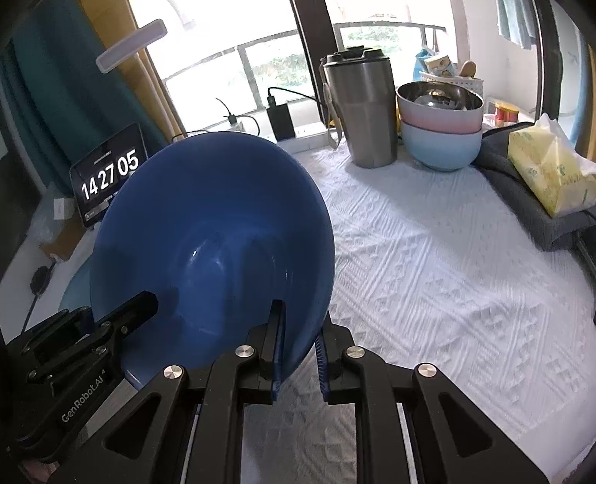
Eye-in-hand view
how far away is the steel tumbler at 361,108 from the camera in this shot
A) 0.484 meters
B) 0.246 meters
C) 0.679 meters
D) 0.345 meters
B
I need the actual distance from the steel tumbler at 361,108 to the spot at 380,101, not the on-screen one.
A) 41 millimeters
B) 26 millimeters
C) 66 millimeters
B
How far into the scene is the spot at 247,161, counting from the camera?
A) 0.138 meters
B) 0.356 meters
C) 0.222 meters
A
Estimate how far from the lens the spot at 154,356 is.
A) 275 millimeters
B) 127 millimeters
B
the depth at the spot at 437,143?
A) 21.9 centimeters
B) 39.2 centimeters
A
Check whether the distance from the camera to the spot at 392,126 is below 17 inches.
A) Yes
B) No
A
